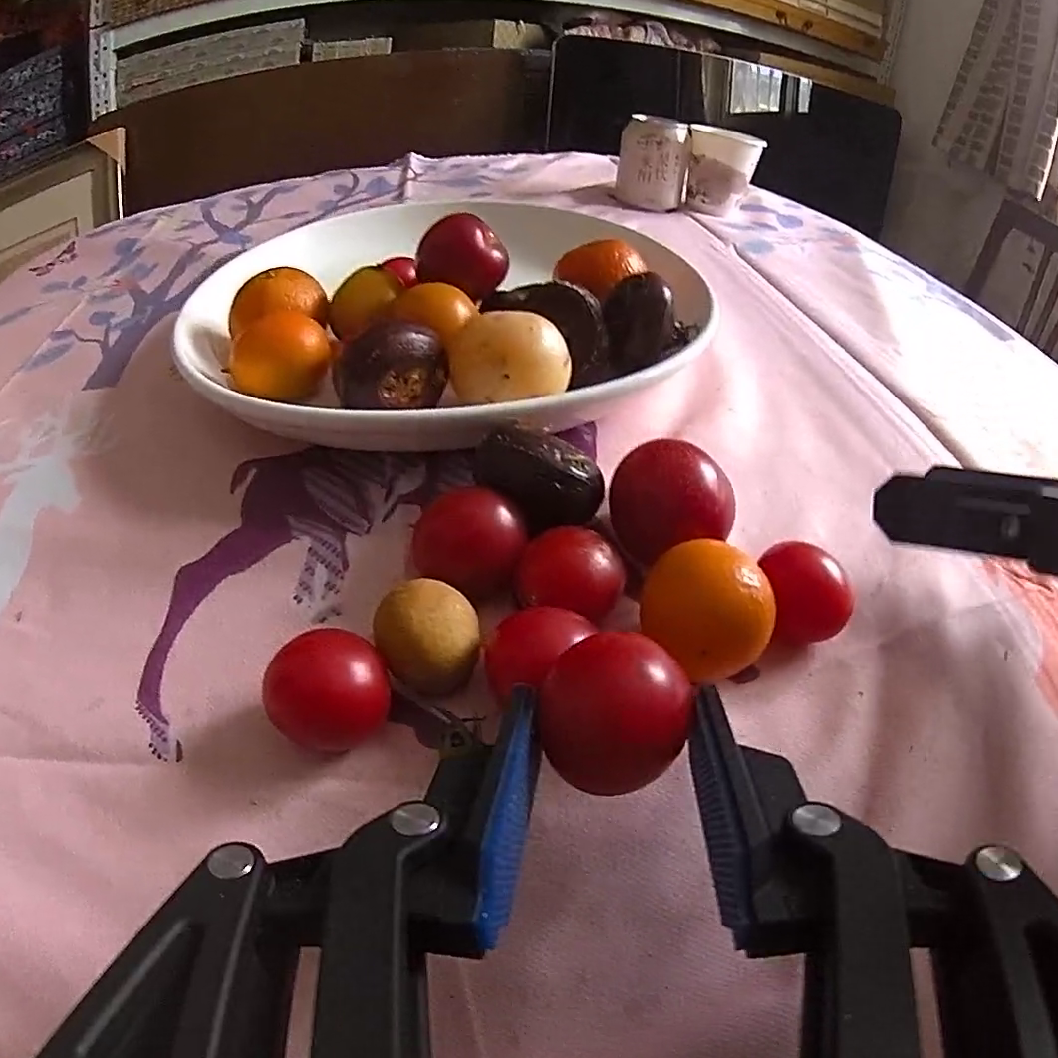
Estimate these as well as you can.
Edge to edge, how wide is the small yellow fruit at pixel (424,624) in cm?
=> approximately 2.8 cm
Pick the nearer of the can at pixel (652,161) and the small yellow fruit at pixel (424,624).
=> the small yellow fruit
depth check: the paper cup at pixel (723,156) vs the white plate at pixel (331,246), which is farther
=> the paper cup
